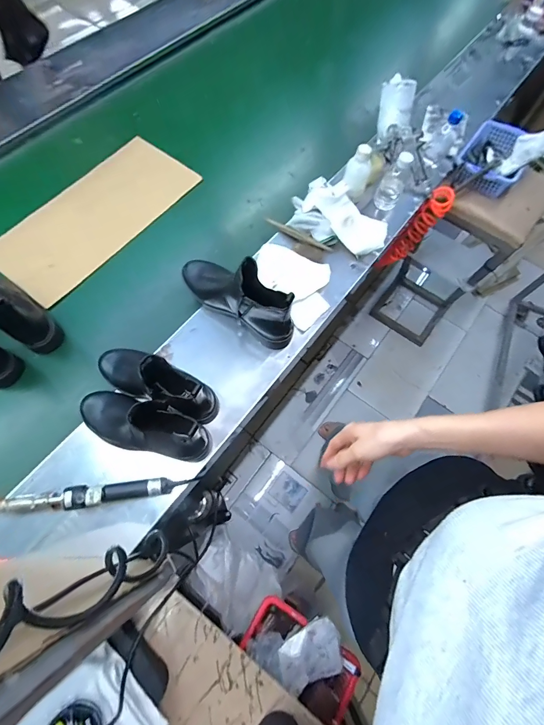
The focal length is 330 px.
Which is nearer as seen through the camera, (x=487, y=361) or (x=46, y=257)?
(x=46, y=257)

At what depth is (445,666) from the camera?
20.6 centimetres

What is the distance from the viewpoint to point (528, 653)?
6.54 inches

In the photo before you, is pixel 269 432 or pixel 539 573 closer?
pixel 539 573

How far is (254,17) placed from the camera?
1231 millimetres

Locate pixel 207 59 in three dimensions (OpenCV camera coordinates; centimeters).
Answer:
(-22.7, -107.3, 117.4)

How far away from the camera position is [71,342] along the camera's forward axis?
750mm

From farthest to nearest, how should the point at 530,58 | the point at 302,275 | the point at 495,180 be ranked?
the point at 530,58 > the point at 495,180 > the point at 302,275

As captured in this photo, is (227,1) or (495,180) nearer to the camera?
(495,180)

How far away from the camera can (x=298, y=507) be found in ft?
4.377

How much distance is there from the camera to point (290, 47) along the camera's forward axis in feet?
4.658

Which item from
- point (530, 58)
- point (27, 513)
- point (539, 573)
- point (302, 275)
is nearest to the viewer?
point (539, 573)

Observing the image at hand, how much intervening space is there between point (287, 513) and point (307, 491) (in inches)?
4.54

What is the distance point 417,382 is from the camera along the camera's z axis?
153.9 cm

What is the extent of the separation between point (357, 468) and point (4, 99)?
154.2cm

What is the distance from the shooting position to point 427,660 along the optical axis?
215 millimetres

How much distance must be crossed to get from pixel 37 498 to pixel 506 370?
181.3cm

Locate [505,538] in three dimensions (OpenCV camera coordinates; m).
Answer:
(0.149, 0.112, 0.212)

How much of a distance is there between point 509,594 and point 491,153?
1239 mm

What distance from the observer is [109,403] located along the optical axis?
1.902 feet

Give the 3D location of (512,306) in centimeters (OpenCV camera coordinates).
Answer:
(122.2, -28.6, 168.6)

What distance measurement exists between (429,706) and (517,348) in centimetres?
180.5

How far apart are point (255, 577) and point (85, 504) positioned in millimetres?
545
